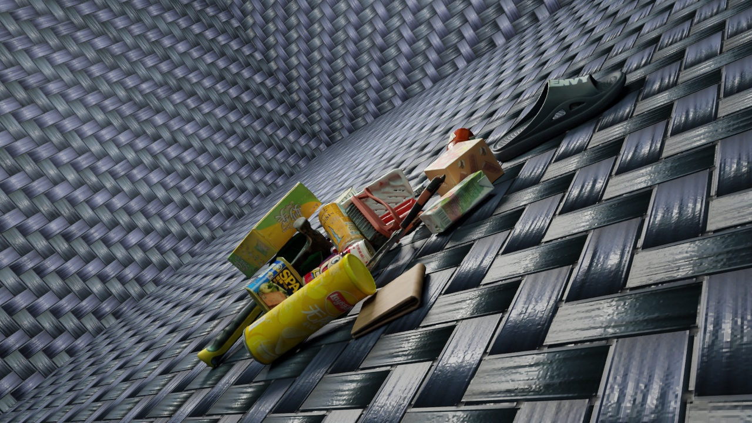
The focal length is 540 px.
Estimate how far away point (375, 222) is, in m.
0.985
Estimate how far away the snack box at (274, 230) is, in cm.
116.0
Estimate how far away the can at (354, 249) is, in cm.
95.8
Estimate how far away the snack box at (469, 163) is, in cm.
98.6
